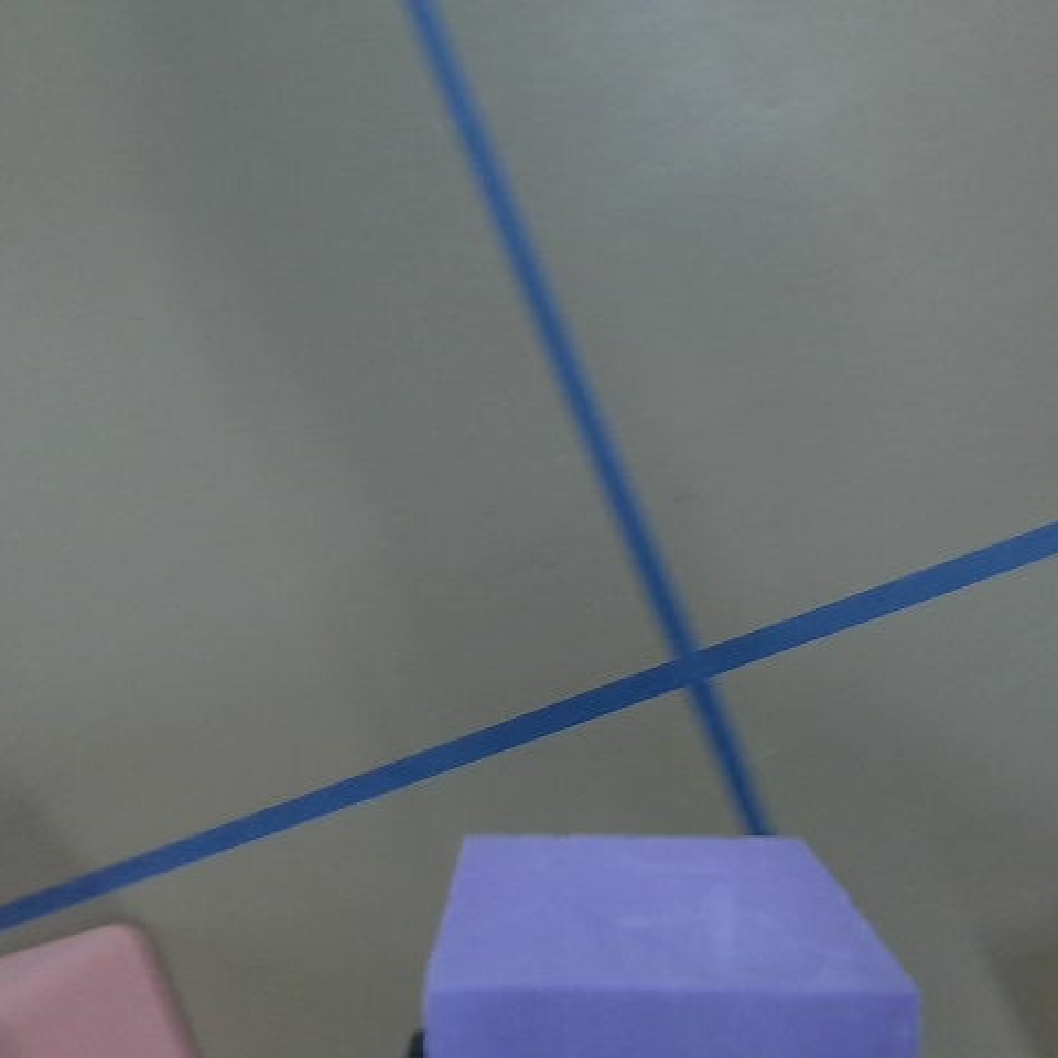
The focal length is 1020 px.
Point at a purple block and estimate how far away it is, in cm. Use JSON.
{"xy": [580, 946], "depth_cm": 11.7}
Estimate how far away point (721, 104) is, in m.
0.356
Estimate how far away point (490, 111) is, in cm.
37.0
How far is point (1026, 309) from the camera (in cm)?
34.2
